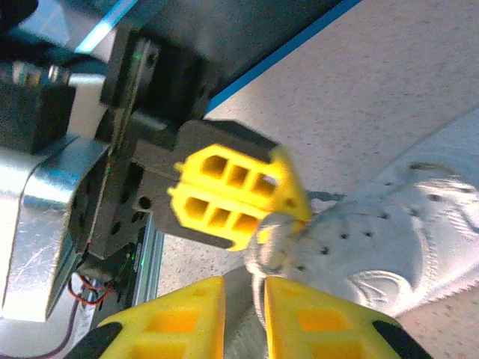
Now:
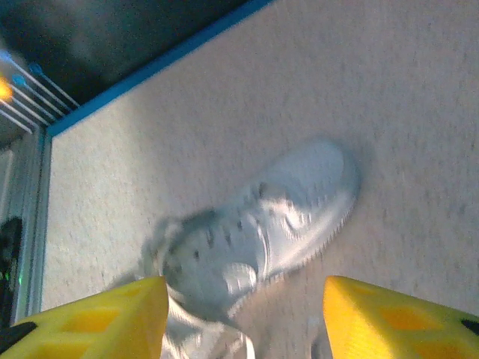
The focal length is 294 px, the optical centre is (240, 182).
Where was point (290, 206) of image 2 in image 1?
[467, 192]
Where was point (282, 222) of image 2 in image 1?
[454, 215]
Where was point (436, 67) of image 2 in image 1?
out of view
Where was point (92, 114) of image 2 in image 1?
[212, 110]
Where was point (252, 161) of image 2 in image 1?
[391, 147]
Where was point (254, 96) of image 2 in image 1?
[391, 71]
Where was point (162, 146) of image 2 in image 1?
[278, 136]
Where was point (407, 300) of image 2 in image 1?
on the gripper
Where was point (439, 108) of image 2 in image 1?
out of view
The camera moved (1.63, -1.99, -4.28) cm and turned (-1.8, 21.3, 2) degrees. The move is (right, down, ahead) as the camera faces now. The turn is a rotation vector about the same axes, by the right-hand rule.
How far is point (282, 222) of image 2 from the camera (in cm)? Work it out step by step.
Same point in image 1: (454, 215)
Lens distortion: small
With the camera's turn undone = (454, 215) rotated by (1.8, -21.3, -2) degrees = (318, 196)
Parallax in x = 318 - 282 = 36 px
Pixels from centre = 318 - 240 = 78 px
Depth = (focal length * move right - pixels from centre * move ahead) / parallax = (294 * 1.63 - 78 * (-4.28)) / 36 = (479.22 - (-333.84)) / 36 = 813.06 / 36 = 22.6 cm
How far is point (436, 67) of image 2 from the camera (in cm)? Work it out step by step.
Same point in image 1: out of view, so can't triangulate
Estimated depth ~ 30.9 cm
